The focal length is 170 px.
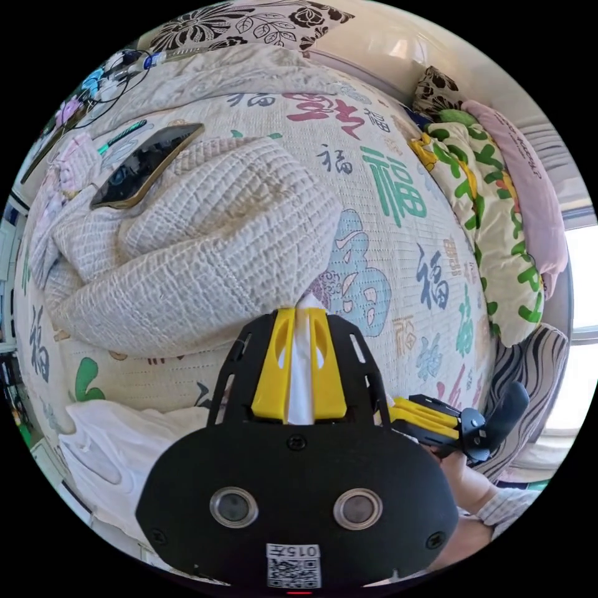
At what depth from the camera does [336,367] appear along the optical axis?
0.078 meters

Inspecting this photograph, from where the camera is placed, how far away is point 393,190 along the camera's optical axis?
0.230 m

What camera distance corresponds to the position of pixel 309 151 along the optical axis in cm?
18.7

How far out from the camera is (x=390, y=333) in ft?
0.679

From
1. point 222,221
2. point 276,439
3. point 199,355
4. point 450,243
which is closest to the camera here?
point 276,439

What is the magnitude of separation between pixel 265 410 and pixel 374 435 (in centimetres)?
4.1

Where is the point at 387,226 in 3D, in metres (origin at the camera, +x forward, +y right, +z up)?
(0.217, 0.122, 0.111)

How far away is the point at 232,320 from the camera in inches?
4.84

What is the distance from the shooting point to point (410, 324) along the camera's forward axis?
0.723 ft

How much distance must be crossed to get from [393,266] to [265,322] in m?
0.195

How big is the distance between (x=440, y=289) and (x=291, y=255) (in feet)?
0.944

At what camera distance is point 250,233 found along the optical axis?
101 millimetres

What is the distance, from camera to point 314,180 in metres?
0.129

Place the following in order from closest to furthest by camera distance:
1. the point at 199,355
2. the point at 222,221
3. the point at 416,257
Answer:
the point at 222,221 < the point at 199,355 < the point at 416,257

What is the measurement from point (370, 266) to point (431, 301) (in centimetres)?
14.2

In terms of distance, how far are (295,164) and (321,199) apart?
0.038 metres

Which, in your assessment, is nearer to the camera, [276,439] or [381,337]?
[276,439]

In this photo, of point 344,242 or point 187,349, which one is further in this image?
point 344,242

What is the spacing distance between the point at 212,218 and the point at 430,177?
0.498 m

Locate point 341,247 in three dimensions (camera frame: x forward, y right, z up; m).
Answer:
(0.190, 0.044, 0.065)

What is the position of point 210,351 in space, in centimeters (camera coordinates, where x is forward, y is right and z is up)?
(14.1, -8.2, -4.2)

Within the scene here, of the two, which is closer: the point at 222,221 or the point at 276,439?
the point at 276,439

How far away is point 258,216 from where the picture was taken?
0.333 feet
